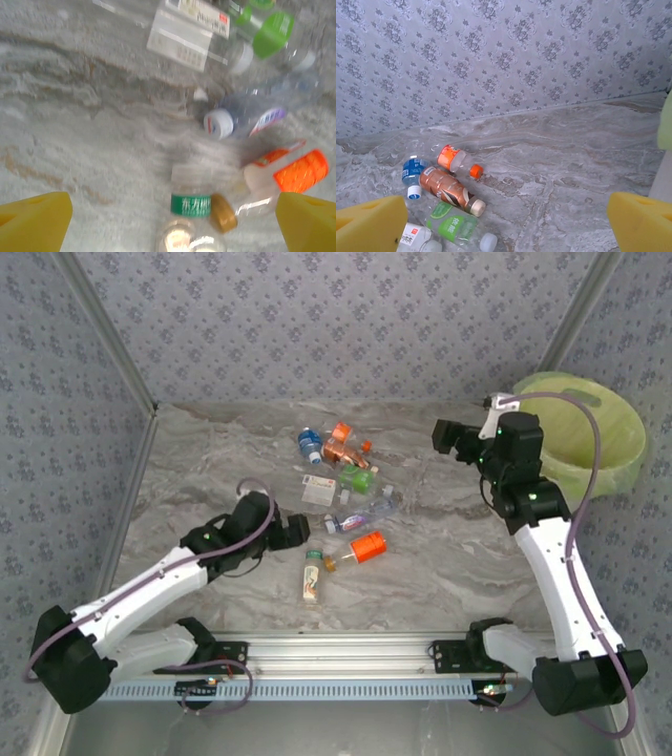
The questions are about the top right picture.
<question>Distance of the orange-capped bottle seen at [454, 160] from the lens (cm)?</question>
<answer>49.6cm.</answer>
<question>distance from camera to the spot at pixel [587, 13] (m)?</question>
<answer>0.418m.</answer>
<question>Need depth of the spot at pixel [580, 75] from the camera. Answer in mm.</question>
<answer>531mm.</answer>
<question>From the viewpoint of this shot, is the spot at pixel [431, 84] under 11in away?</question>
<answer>No.</answer>
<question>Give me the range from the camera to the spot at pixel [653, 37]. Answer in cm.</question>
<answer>44.9cm.</answer>
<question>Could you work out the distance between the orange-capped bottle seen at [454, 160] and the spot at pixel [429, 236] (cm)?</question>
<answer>16.7cm.</answer>
